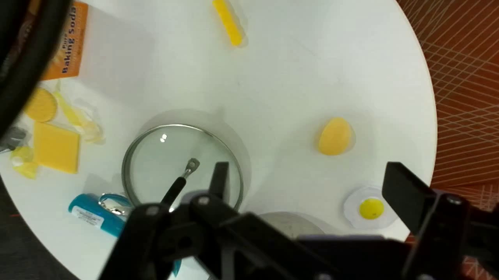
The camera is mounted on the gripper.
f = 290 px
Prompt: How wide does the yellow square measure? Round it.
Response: About 7 centimeters.

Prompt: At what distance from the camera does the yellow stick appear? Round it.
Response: About 33 centimeters.

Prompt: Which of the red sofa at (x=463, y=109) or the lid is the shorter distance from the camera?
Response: The lid.

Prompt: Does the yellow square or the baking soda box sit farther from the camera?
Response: The yellow square.

